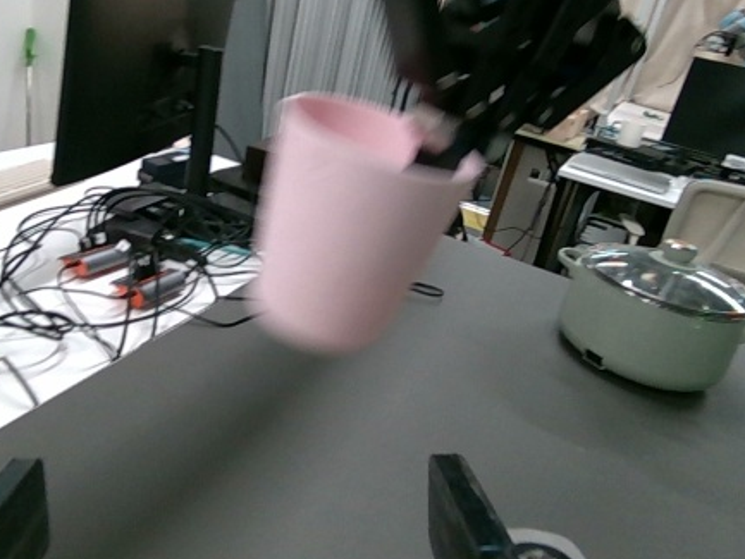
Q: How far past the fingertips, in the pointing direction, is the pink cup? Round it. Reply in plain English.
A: Approx. 11 centimeters.
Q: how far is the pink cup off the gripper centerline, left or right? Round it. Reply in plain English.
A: About 4 centimeters to the right.
